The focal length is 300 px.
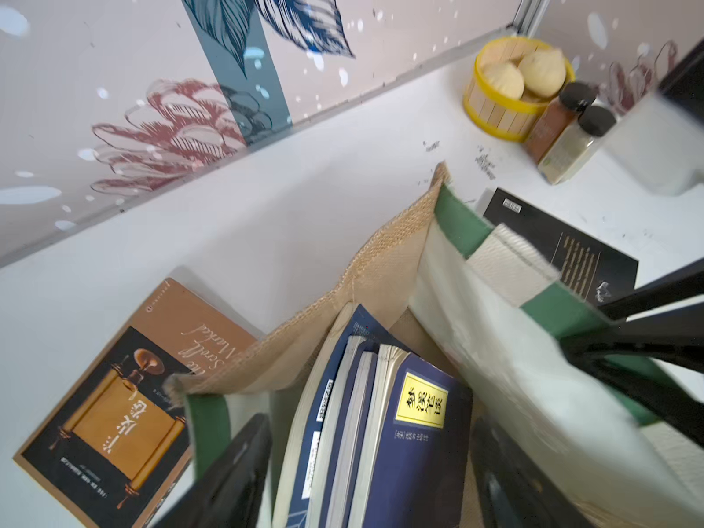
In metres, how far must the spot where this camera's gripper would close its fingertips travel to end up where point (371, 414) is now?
0.109

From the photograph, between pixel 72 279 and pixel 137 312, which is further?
pixel 72 279

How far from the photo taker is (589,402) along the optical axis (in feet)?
0.539

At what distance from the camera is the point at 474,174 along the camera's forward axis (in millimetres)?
463

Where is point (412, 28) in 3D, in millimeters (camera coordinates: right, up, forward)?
(111, 401, 525)

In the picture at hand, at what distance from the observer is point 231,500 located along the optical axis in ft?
0.239

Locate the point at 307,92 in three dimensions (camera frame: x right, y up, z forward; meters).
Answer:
(-0.074, 0.276, 0.509)

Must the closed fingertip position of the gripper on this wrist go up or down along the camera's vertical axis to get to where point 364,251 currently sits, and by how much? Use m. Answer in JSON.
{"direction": "up", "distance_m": 0.056}

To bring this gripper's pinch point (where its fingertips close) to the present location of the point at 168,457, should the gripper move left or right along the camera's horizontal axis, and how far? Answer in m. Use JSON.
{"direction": "left", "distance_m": 0.193}

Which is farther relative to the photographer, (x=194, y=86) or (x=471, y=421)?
(x=194, y=86)

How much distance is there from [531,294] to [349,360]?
12.1 centimetres

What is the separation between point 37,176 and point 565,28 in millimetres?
933

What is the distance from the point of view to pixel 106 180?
0.446m

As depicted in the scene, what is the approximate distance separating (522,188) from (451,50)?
1.153 feet

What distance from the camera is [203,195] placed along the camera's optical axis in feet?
1.499

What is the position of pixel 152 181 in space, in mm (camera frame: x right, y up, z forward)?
(-309, 121, 482)

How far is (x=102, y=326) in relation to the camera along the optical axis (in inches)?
15.20

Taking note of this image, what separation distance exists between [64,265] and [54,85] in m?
0.208

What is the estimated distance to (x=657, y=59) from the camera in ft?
1.572

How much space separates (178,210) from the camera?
0.448 metres

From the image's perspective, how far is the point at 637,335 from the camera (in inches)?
4.64

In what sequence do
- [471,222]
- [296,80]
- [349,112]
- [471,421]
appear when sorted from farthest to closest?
[349,112] → [296,80] → [471,421] → [471,222]

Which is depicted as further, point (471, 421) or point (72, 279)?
point (72, 279)

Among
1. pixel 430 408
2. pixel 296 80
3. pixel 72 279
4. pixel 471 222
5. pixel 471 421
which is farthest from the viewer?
pixel 296 80

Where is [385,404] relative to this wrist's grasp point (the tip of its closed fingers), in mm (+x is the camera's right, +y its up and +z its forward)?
(17, -39, 102)

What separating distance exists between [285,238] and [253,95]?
0.732 ft

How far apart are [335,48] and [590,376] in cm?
53.1
